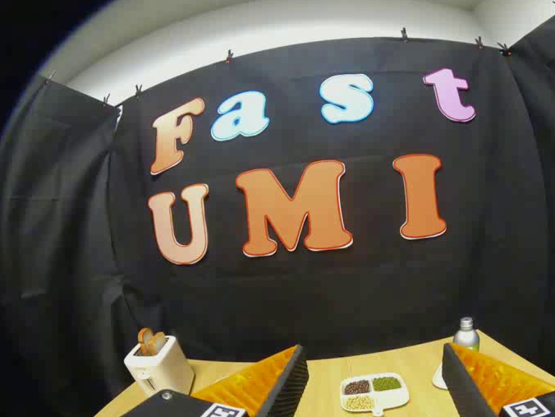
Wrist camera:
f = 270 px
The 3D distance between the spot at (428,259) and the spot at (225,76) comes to 1151mm.
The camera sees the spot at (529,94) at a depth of 634mm.
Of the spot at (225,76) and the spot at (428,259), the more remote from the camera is the spot at (225,76).
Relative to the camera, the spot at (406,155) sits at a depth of 803mm.
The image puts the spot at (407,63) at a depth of 859mm.
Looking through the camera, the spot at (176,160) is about 1008mm away.
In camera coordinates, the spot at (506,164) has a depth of 698mm.
